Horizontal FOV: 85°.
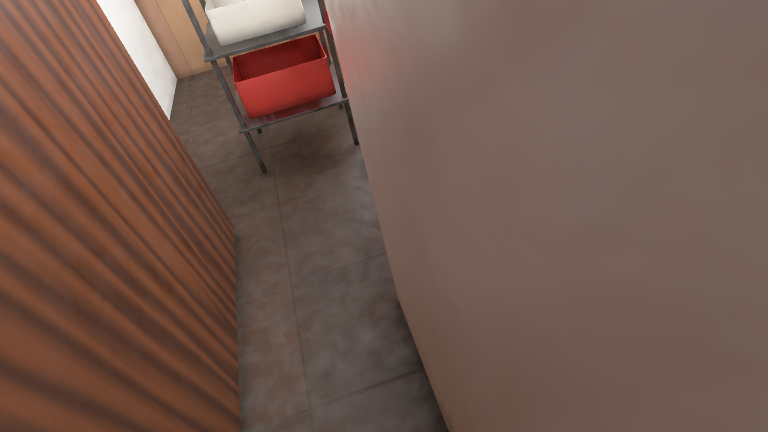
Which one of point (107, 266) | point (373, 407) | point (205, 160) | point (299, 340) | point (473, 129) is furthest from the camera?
point (205, 160)

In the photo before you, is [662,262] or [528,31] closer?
[662,262]

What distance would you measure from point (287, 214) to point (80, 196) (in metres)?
0.74

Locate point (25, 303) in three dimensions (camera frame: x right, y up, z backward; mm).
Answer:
(-360, -88, -418)

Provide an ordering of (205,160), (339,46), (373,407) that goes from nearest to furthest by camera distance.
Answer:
(339,46)
(373,407)
(205,160)

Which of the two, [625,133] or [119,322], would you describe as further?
[119,322]

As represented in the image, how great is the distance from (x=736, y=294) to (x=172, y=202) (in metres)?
0.94

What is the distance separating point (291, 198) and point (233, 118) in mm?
674

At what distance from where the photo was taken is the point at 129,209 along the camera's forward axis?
0.68m

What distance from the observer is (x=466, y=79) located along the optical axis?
0.16m

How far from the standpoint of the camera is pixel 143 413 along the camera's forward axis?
21.56 inches

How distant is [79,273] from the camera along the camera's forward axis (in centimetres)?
51.2

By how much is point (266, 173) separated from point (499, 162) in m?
1.40

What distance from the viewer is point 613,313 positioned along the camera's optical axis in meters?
0.11

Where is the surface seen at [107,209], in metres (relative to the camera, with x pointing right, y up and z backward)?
(-0.410, 0.010, -0.618)

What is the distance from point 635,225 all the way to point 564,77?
0.123 feet

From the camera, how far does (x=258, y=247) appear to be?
1219 millimetres

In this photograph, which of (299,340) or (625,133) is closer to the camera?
(625,133)

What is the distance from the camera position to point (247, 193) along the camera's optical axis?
1.41 meters

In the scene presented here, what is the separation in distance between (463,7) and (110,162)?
0.71 metres

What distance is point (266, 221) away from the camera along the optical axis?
1.29 metres

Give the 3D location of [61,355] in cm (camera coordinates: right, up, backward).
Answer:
(-34.2, -14.8, -44.3)

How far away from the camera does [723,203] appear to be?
0.223ft
